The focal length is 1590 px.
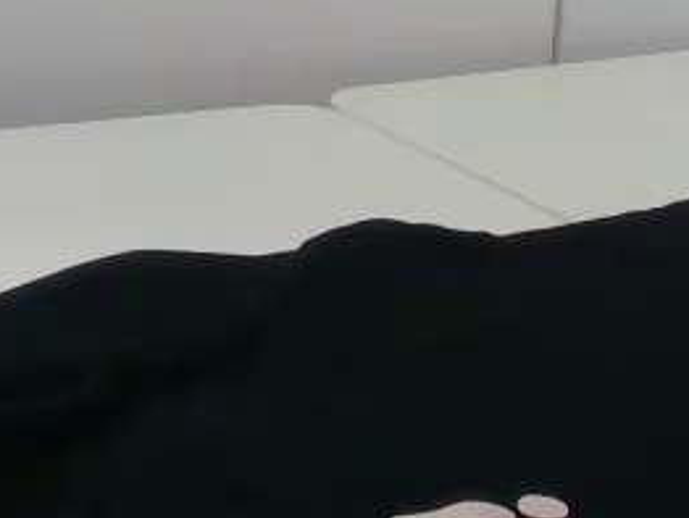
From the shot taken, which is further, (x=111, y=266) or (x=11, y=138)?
(x=11, y=138)

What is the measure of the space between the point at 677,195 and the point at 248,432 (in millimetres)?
313

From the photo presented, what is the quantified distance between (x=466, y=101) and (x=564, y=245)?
0.782 feet

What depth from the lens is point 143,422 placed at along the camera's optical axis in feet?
1.50

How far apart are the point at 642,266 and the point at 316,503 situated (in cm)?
23.1

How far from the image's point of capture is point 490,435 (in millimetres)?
468

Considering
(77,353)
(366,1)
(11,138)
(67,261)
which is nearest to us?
(77,353)

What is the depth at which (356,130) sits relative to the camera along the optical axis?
78.9 cm

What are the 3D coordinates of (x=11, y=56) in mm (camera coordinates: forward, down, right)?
(812, -103, -168)

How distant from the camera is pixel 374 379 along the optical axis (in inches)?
19.58

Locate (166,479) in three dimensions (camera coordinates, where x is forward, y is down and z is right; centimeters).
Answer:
(42.9, 5.8, -4.7)

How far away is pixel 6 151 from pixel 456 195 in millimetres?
205

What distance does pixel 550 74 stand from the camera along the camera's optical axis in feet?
3.03

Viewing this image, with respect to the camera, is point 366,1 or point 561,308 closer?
point 561,308

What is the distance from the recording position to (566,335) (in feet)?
1.78

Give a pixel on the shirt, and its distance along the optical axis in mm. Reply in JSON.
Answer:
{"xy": [606, 406], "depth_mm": 490}

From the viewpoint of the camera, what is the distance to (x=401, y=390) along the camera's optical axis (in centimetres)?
49.3

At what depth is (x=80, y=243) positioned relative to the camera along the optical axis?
0.61 metres
